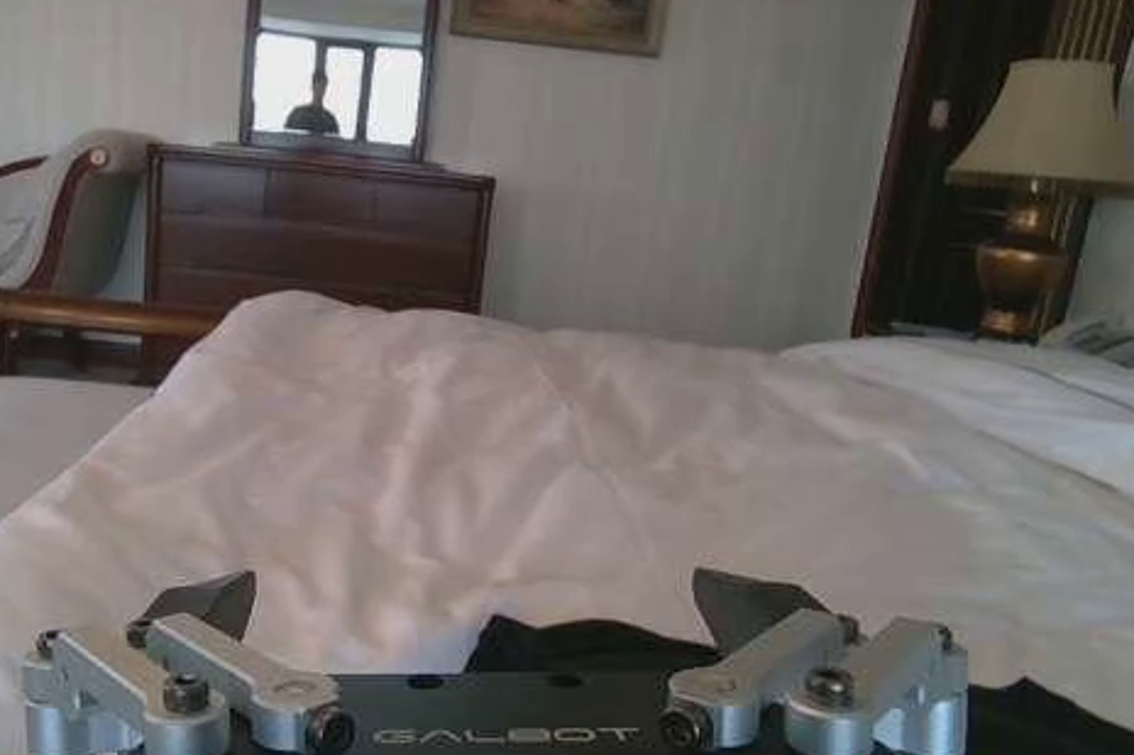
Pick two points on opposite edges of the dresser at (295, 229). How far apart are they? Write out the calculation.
Real size ≈ 112.0 cm
Endpoints: (149, 225), (486, 235)
Size in pixels = √((486 − 149)² + (235 − 225)²) = 337 px
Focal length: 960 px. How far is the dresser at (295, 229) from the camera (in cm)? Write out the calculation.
Depth = focal length × real size ÷ size in pixels = 960 × 112.0 ÷ 337 = 319.1 cm
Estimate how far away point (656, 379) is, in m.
1.37
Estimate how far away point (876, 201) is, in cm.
363.7
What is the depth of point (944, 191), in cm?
348.8
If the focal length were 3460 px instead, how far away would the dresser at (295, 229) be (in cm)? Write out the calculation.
Depth = focal length × real size ÷ size in pixels = 3460 × 112.0 ÷ 337 = 1149.9 cm
